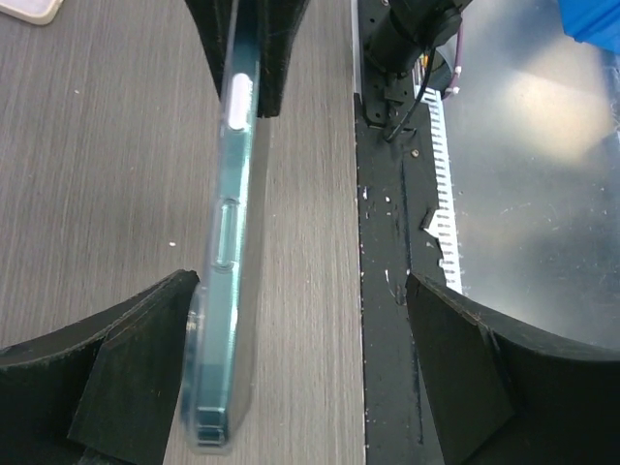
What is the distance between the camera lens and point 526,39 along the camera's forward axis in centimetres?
59.5

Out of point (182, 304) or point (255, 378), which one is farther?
point (255, 378)

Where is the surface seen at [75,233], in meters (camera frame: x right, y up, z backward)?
(-0.205, 0.001, -0.327)

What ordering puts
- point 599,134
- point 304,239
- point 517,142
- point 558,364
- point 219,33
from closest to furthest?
1. point 558,364
2. point 219,33
3. point 304,239
4. point 517,142
5. point 599,134

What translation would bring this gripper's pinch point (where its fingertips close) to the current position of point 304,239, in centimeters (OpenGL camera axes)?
(-0.3, 1.3, -24.4)

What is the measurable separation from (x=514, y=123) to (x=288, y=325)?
432mm

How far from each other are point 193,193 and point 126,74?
0.460 feet

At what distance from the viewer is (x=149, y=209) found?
35.2 centimetres

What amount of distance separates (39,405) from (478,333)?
89mm

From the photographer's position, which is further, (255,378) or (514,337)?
(255,378)

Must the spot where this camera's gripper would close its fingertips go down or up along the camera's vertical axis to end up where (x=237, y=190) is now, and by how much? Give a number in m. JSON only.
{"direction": "up", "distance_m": 0.031}

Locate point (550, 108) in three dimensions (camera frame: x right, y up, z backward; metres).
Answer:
(0.364, 0.192, -0.571)

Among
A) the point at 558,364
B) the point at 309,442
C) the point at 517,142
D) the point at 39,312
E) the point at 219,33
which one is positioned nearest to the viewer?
the point at 558,364

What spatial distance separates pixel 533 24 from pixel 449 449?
71.9 cm

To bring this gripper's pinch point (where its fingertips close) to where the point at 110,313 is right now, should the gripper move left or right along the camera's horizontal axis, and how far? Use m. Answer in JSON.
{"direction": "left", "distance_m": 0.050}

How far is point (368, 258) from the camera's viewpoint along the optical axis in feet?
1.350

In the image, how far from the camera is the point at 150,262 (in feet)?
1.119

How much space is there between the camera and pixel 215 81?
5.21 inches

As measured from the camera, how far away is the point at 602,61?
645mm

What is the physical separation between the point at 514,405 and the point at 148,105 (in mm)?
399

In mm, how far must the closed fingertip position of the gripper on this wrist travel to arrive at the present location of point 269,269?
228

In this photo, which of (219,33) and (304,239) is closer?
(219,33)

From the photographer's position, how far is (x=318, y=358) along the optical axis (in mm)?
367

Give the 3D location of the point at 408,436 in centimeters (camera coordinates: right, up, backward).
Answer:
(9.6, -20.0, -37.3)

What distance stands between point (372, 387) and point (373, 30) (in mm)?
425

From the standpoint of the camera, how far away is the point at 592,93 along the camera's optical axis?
2.013 feet

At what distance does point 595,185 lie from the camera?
1.832ft
